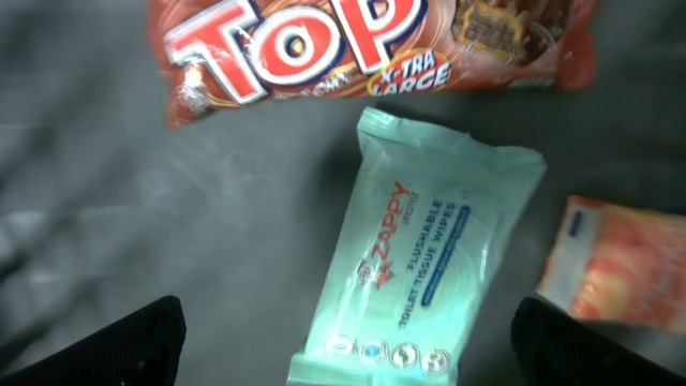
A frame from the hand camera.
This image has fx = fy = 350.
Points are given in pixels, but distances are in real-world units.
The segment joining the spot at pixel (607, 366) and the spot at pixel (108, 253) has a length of one hundred eighty-four millimetres.
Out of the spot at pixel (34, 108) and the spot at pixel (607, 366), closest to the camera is the spot at pixel (607, 366).
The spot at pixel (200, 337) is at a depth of one hundred seventy-two millimetres.
